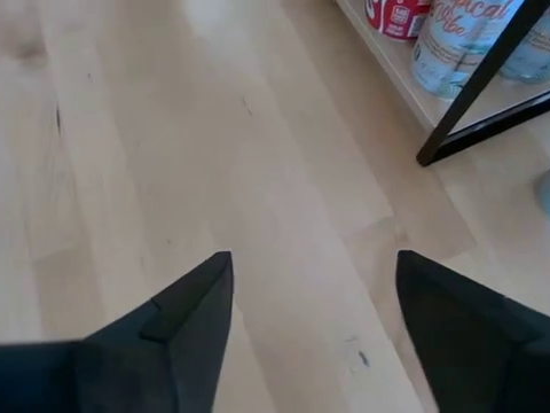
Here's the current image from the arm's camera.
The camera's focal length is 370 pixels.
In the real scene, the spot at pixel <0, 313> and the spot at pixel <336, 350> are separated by 0.254 m, point to point.
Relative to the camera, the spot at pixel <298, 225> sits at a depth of 0.297 m.
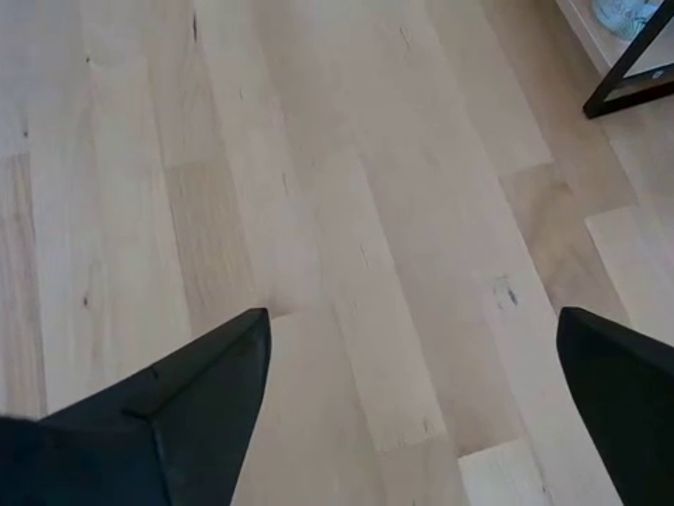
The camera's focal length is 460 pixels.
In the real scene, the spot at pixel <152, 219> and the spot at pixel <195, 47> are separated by 0.152 m, point to point.
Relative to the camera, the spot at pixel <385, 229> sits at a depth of 0.322 m.
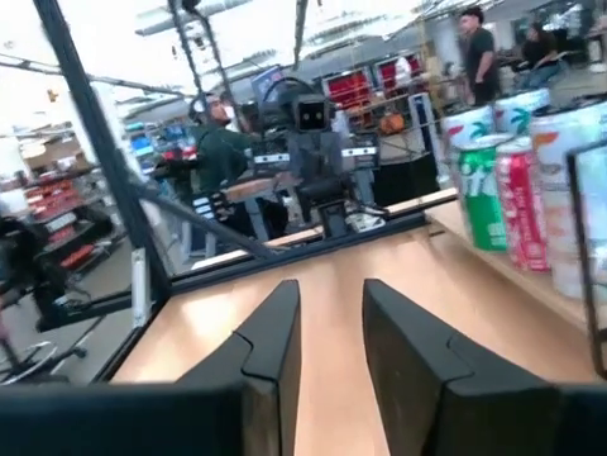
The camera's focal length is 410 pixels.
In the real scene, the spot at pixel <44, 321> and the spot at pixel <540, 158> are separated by 0.877 m, point to point.
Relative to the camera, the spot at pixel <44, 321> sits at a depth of 0.799 m.
